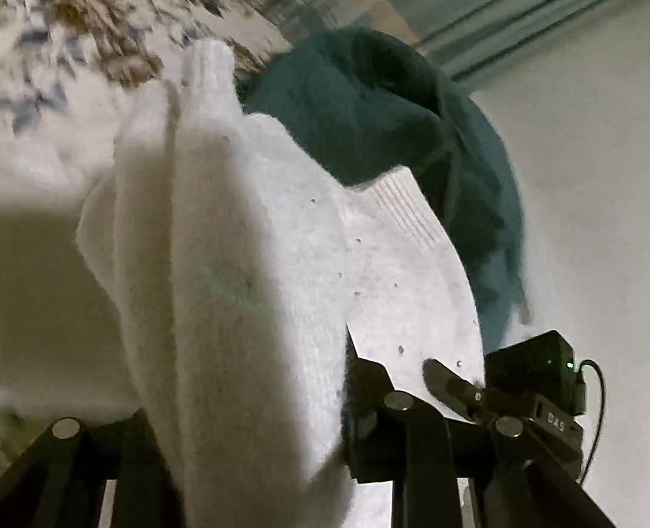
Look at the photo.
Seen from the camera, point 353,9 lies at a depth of 1.095 meters.
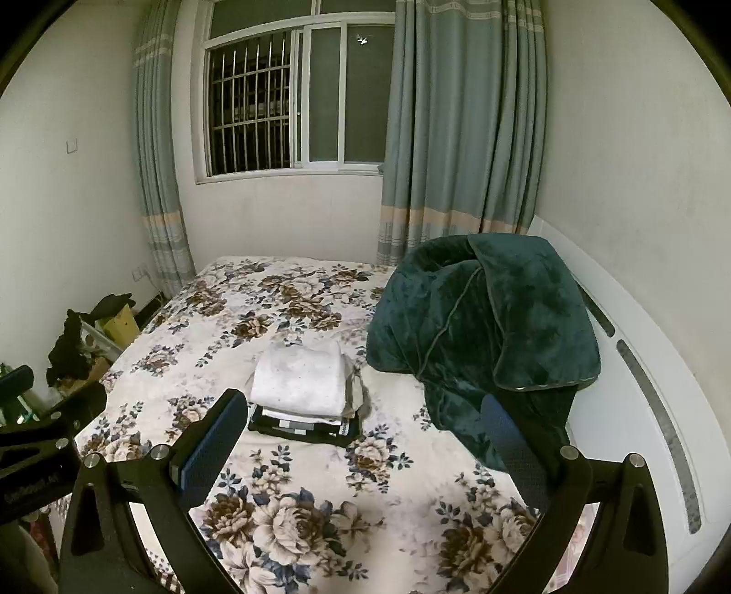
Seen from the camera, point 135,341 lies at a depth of 1.006 meters.
